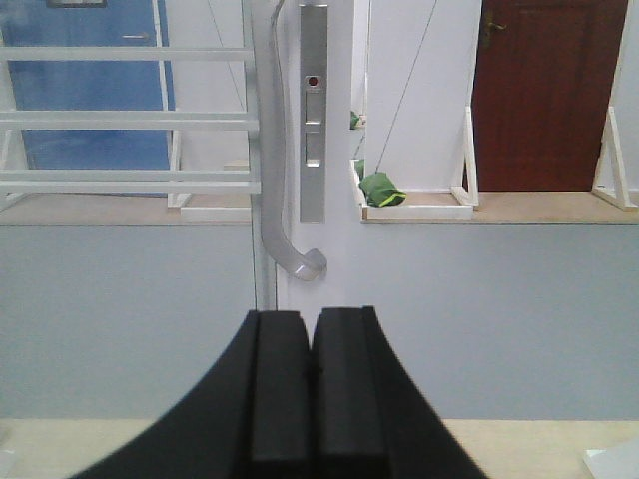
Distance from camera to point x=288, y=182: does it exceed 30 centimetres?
yes

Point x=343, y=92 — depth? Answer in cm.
Somewhere near 48.0 centimetres.

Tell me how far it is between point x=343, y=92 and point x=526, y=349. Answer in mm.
Just about 1487 millimetres.

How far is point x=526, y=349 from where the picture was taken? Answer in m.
About 1.667 metres from the camera.

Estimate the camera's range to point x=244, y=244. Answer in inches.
Depth: 21.3 inches.

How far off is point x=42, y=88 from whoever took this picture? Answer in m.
Close to 0.494 metres.

